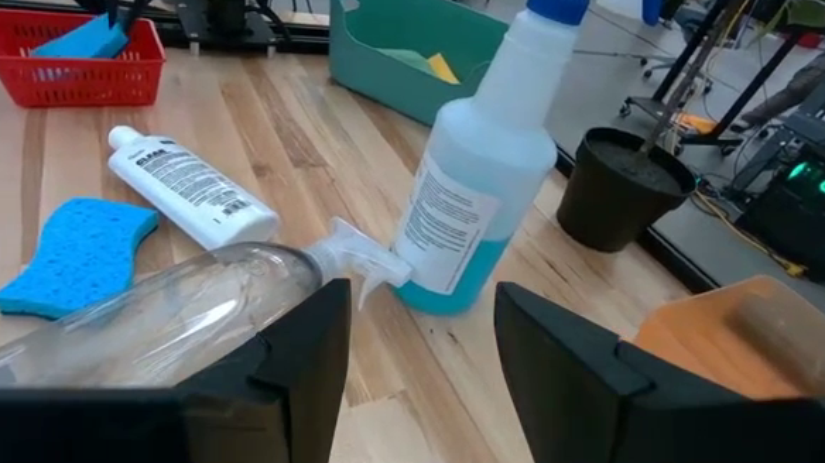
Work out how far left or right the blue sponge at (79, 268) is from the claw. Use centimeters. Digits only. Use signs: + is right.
-21.6
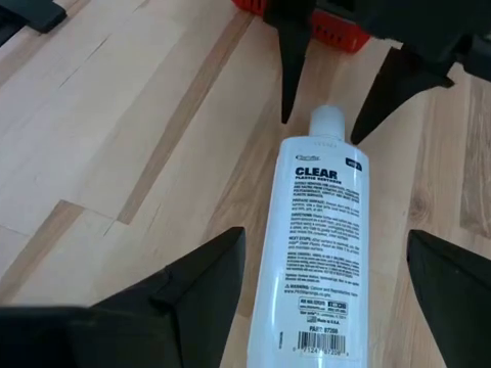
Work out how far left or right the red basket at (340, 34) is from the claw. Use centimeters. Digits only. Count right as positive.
+2.9
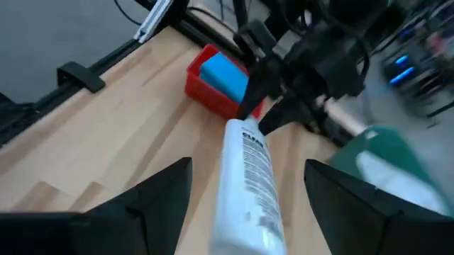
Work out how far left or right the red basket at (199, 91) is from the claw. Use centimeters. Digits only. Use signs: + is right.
-6.0
